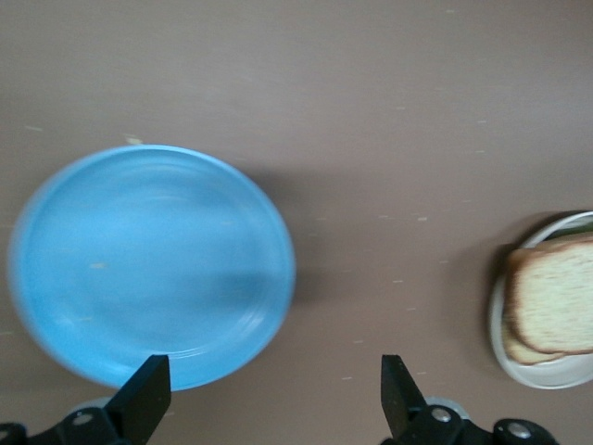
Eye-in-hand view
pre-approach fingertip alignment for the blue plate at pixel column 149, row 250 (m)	left by 0.110 / up by 0.032
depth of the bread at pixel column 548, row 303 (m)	0.332
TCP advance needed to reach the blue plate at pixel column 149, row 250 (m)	0.126
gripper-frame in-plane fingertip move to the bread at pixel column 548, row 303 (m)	right by 0.243 / down by 0.024
